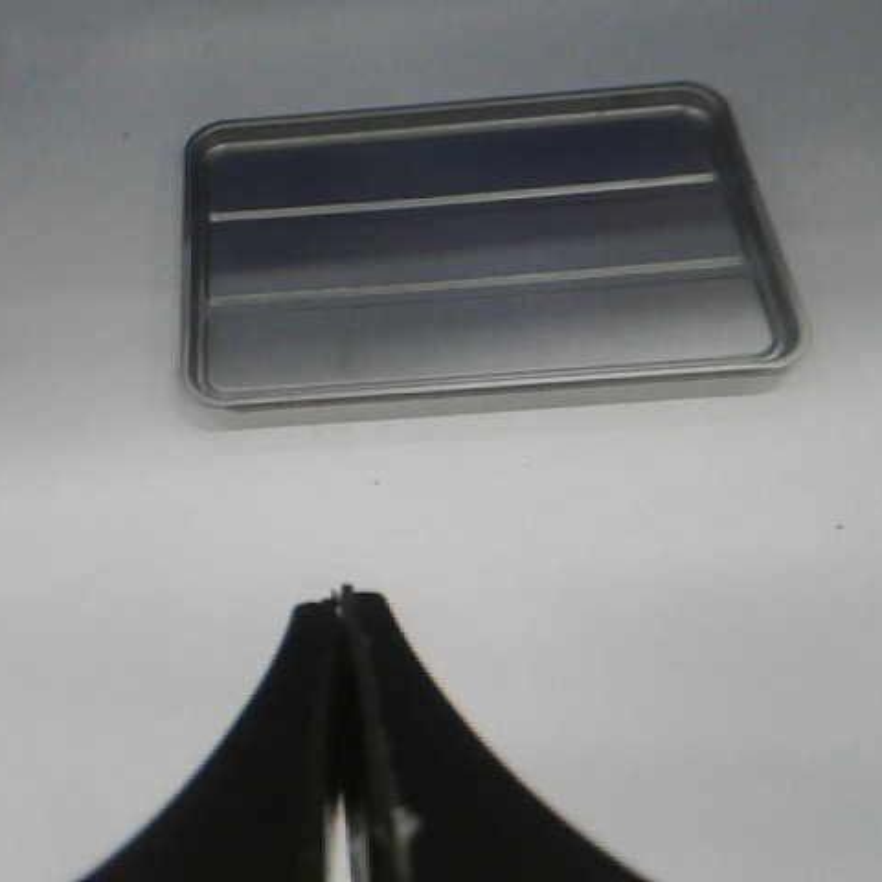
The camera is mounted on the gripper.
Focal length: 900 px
the grey tray located at (554, 239) from fingertips, gripper axes:
8.9 cm right, 0.9 cm up, 27.8 cm forward
